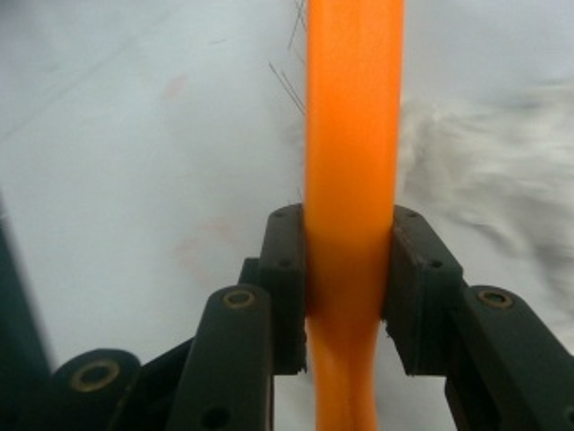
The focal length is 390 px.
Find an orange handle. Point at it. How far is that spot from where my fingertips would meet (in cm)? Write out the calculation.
Where the fingertips would meet: at (338, 237), depth ≈ 11.2 cm
Orange handle: at (354, 26), depth ≈ 8.1 cm
Ahead = object depth - fingertip depth = 8.1 - 11.2 = -3.1 cm
Right of the fingertips ≈ 0.1 cm
Down from the fingertips ≈ -4.6 cm
Straight-line distance = √(ahead² + right² + down²) = √((-3.1)² + 0.1² + (-4.6)²) = 5.5 cm
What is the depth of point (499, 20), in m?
0.162
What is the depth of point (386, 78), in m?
0.084
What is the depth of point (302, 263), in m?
0.079
